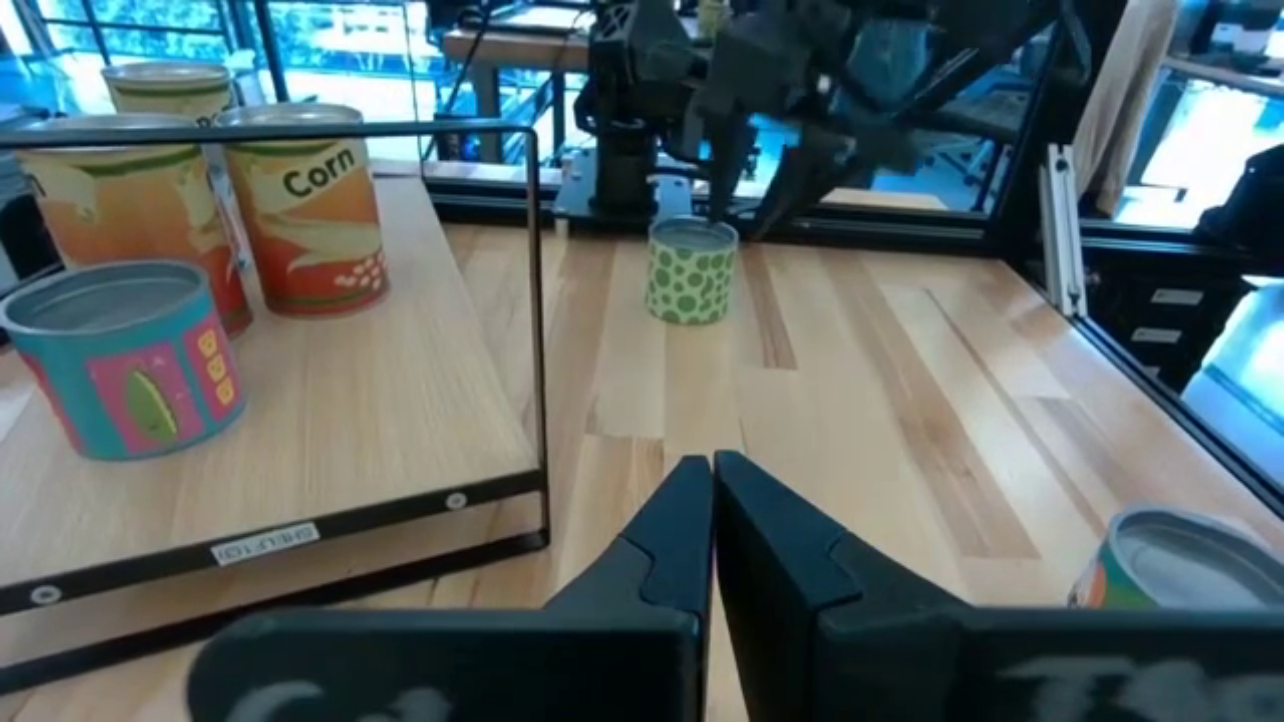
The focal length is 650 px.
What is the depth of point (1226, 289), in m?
0.605
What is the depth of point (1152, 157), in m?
3.473
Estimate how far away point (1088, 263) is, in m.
0.596
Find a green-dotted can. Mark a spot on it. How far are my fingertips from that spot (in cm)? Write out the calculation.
Where the fingertips would meet: at (708, 480), depth ≈ 11.0 cm
Green-dotted can: at (693, 243), depth ≈ 45.6 cm
Forward = object depth − fingertip depth = 45.6 − 11.0 = 34.6 cm
Right of the fingertips ≈ 2.1 cm
Down from the fingertips ≈ -10.6 cm
Total distance = √(forward² + right² + down²) = √(34.6² + 2.1² + (-10.6)²) = 36.2 cm
